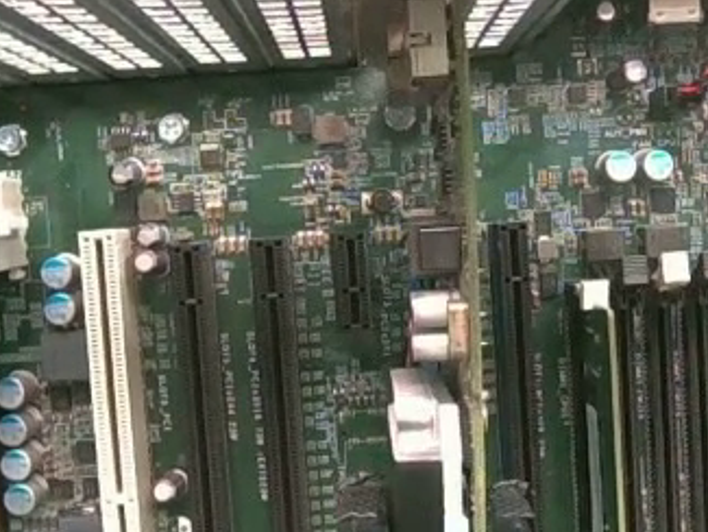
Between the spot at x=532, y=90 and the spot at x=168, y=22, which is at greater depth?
The spot at x=532, y=90
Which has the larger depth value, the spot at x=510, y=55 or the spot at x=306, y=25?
The spot at x=510, y=55
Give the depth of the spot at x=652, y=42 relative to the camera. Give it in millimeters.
About 218mm
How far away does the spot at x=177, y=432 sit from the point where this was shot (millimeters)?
About 227mm
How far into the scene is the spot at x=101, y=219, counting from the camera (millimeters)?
About 225mm
